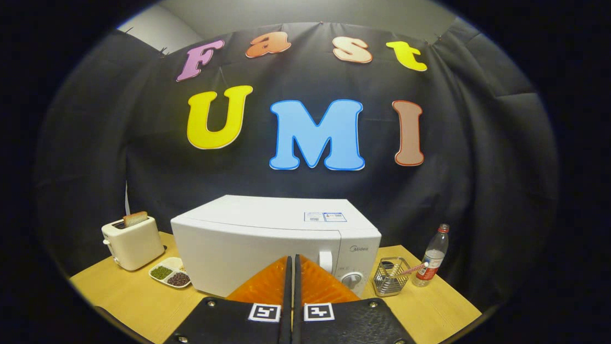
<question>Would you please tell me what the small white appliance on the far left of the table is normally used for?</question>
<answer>It is a toaster, which is normally used for browning slices of bread.</answer>
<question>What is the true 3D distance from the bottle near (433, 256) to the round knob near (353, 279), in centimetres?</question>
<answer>23.8 cm</answer>
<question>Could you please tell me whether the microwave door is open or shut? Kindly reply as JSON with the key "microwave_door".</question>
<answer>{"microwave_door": "shut"}</answer>
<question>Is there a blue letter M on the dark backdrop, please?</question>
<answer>Yes, there is.</answer>
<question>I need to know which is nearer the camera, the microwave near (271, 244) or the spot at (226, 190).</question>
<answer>The microwave near (271, 244)</answer>
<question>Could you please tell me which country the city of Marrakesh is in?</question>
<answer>Marrakesh is in Morocco.</answer>
